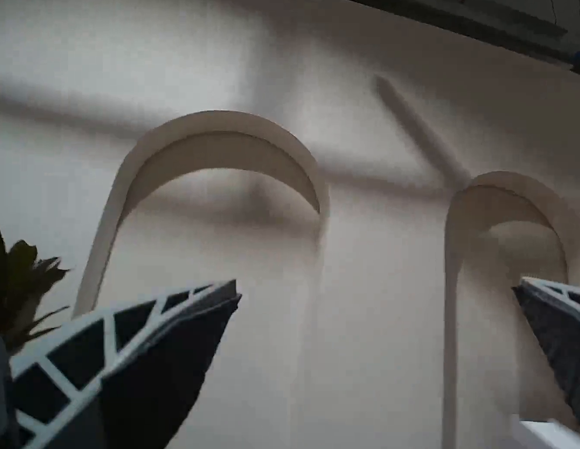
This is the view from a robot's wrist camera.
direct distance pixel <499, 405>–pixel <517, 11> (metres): 2.23
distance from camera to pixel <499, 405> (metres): 1.71
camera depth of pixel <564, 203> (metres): 1.85
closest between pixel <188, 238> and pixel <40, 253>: pixel <40, 253>
